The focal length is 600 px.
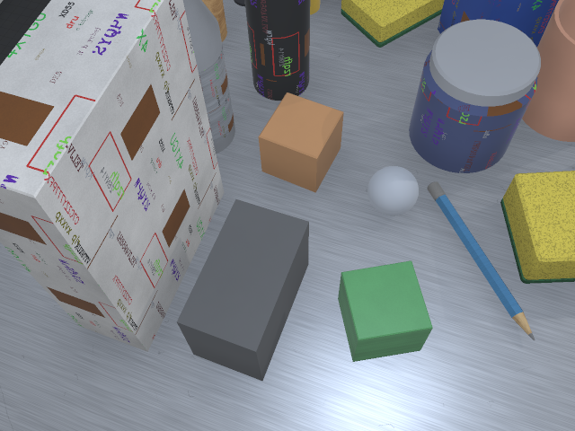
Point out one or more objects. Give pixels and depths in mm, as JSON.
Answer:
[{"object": "box", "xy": [94, 156], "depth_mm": 292}, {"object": "jar", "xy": [473, 94], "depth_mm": 434}, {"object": "block", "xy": [301, 141], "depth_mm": 474}, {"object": "pencil", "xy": [480, 258], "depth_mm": 466}]

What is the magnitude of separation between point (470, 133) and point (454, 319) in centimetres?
14.0

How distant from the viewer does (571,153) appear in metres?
0.524

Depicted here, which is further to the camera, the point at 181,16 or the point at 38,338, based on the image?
the point at 38,338

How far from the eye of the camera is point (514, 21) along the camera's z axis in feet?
1.684

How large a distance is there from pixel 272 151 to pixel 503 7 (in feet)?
0.717

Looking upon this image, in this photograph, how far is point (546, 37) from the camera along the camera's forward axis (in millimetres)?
483

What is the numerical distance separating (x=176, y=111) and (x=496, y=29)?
0.255 meters

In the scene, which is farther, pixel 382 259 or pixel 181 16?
pixel 382 259

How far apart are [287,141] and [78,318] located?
208 mm

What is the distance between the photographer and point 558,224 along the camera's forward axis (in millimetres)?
444

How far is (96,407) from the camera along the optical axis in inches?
16.68

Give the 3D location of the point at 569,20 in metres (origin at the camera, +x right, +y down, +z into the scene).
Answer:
(0.231, -0.161, 0.511)

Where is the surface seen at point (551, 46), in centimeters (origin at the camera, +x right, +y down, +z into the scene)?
(20.3, -13.1, 47.7)

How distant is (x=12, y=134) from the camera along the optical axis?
0.889 ft

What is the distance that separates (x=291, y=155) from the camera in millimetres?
479

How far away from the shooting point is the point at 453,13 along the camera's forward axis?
0.561 meters
